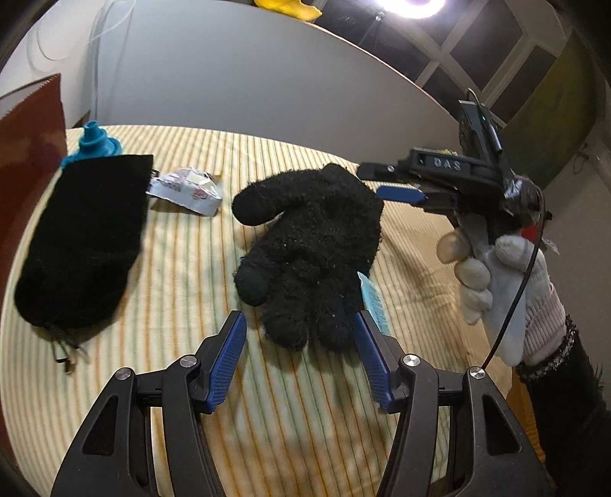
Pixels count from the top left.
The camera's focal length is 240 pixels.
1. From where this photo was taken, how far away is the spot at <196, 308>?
around 5.6 inches
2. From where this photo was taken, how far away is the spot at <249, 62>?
around 16.6 inches
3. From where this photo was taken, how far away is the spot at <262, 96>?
around 20.2 inches
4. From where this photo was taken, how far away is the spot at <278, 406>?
around 4.9 inches
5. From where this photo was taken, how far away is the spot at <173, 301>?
around 5.4 inches
